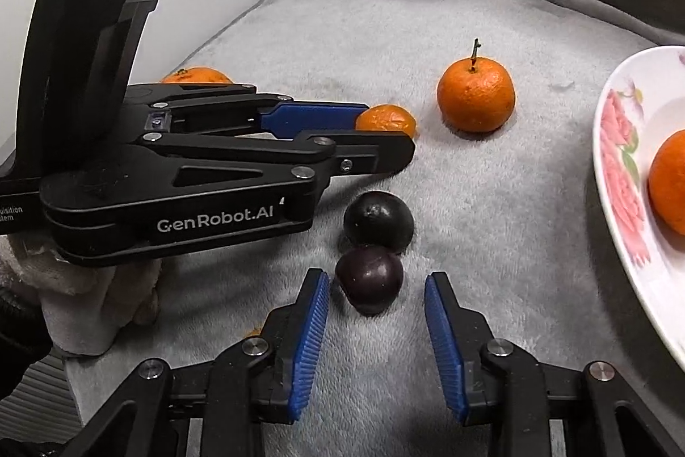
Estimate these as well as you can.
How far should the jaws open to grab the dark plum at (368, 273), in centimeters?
2.2 centimeters
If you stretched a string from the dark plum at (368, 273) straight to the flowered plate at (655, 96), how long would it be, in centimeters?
14.9 centimeters
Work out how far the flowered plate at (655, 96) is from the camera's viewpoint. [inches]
4.6 inches
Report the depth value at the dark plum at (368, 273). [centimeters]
11.4 centimeters
